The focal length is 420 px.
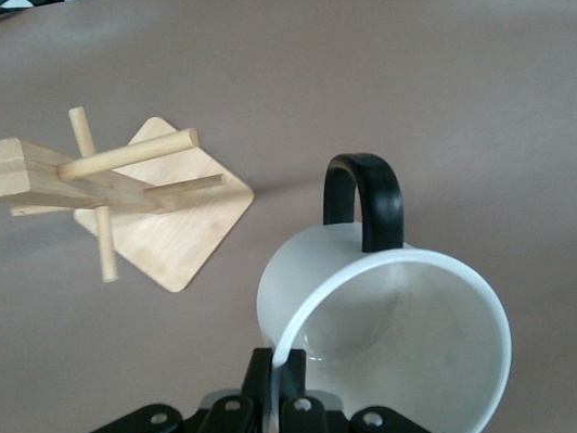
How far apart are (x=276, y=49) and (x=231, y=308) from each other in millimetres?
335

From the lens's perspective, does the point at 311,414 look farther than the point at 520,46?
No

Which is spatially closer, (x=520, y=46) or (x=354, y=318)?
(x=354, y=318)

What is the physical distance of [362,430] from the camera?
0.10 metres

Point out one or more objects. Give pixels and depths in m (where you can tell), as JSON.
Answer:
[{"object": "cup", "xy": [409, 332], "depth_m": 0.212}, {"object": "rack", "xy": [116, 169]}]

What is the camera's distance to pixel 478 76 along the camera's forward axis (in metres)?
0.56

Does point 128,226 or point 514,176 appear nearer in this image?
point 128,226

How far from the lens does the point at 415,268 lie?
20.4 centimetres

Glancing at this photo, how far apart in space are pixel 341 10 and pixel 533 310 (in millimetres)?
477

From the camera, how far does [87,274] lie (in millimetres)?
523

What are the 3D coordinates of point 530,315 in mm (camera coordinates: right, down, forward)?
(331, 135, 556)

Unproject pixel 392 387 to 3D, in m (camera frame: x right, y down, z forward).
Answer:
(0.051, 0.085, 0.203)

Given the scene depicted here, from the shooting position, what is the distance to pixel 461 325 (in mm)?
181

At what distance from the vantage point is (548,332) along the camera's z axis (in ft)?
1.83

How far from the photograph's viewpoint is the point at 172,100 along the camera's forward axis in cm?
53.3

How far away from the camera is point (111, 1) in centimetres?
52.8

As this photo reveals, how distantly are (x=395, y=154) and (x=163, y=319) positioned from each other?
0.36 meters

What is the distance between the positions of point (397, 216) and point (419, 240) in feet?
1.40
